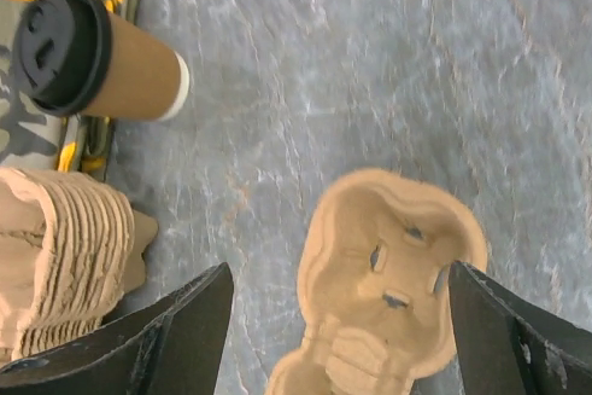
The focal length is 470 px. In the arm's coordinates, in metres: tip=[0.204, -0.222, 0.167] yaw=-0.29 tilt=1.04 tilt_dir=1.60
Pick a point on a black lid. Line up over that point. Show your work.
Black lid: pixel (63, 41)
Spot straight below the gripper: (464, 264)
Gap right in the picture ≈ -0.225 m
Gap up in the picture ≈ 0.142 m
Picture right, in the arm's axes = (cos(yaw), sin(yaw)) = (cos(-0.29), sin(-0.29)) = (0.958, -0.286)
Picture up, in the arm's axes = (-sin(yaw), cos(yaw)) = (0.286, 0.958)
Move = gap right * picture right + gap up * picture up = -0.225 * (0.958, -0.286) + 0.142 * (0.286, 0.958) = (-0.175, 0.200) m
Goal = tip + move = (0.204, -0.222) + (-0.175, 0.200) = (0.029, -0.022) m
Length of the move = sqrt((-0.175)^2 + 0.200^2) = 0.266 m
Lined up already (within 0.02 m)? 0.266 >= 0.02, so no
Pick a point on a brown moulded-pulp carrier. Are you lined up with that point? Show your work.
Brown moulded-pulp carrier: pixel (57, 240)
Spot straight below the gripper: (464, 264)
Gap right in the picture ≈ -0.239 m
Gap up in the picture ≈ 0.014 m
Picture right, in the arm's axes = (cos(yaw), sin(yaw)) = (cos(-0.29), sin(-0.29)) = (0.958, -0.286)
Picture up, in the arm's axes = (-sin(yaw), cos(yaw)) = (0.286, 0.958)
Move = gap right * picture right + gap up * picture up = -0.239 * (0.958, -0.286) + 0.014 * (0.286, 0.958) = (-0.225, 0.082) m
Goal = tip + move = (0.204, -0.222) + (-0.225, 0.082) = (-0.021, -0.140) m
Length of the move = sqrt((-0.225)^2 + 0.082^2) = 0.239 m
Lined up (within 0.02 m)? 0.239 >= 0.02, so no
